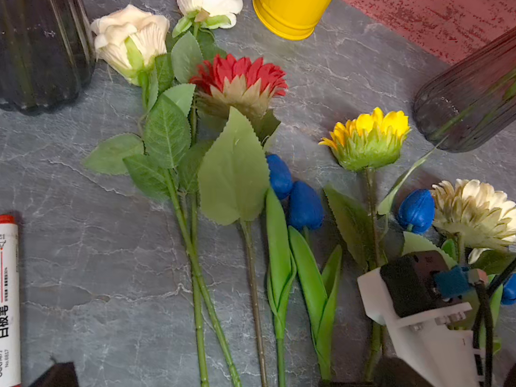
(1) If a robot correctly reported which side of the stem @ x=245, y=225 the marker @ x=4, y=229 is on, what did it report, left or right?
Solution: left
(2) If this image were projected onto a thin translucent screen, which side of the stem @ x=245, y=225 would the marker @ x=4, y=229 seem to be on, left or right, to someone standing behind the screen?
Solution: right
